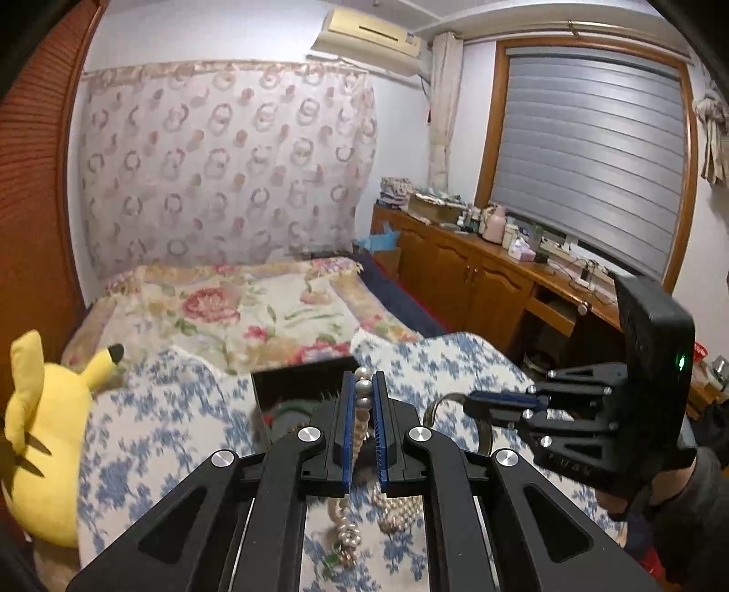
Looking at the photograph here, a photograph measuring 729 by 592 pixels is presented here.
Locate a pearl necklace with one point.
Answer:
[346, 533]

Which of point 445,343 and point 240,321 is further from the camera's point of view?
point 240,321

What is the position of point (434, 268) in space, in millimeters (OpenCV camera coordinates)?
(469, -277, 1809)

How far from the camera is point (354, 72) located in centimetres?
159.9

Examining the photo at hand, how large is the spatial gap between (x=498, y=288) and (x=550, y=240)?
607 millimetres

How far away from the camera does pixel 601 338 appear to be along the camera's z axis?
0.611 metres

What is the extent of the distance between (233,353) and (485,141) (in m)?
2.107

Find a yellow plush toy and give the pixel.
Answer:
[40,423]

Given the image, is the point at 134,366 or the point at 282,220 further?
the point at 282,220

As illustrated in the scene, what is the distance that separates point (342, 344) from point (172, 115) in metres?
1.878

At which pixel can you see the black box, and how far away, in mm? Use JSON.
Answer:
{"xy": [300, 380], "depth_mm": 325}

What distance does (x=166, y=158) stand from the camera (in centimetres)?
132.8

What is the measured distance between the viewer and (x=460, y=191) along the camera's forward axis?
2000 mm

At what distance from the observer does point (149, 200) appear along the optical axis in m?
1.400

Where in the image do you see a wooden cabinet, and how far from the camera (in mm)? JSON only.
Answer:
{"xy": [479, 282], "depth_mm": 1510}

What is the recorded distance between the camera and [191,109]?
1.240 metres

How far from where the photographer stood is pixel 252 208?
184.5cm

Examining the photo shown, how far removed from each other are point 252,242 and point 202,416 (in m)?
1.918

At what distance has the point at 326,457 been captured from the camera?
7.3 cm

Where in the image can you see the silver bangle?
[439,403]

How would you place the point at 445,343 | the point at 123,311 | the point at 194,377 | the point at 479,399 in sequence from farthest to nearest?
the point at 123,311
the point at 194,377
the point at 445,343
the point at 479,399

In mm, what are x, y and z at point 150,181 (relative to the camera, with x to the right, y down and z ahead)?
(-1450, -876, 1336)

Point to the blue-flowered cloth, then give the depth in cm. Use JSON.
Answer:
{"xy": [150, 455], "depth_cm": 21.4}
